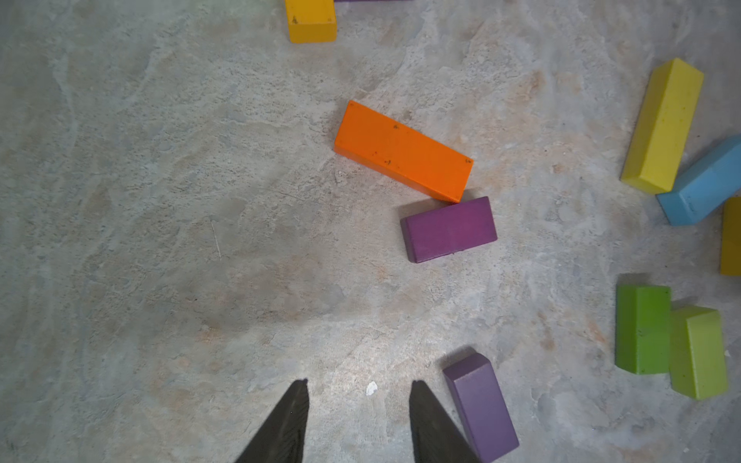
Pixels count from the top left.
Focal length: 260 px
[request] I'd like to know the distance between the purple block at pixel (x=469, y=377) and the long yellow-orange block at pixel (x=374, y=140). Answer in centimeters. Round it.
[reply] Approximately 15 cm.
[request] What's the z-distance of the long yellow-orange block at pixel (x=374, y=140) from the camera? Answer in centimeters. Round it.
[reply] Estimated at 16 cm.
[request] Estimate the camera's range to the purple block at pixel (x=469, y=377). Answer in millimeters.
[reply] 168 mm, roughly.
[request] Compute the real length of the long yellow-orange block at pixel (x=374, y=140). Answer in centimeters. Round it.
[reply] Around 9 cm long.
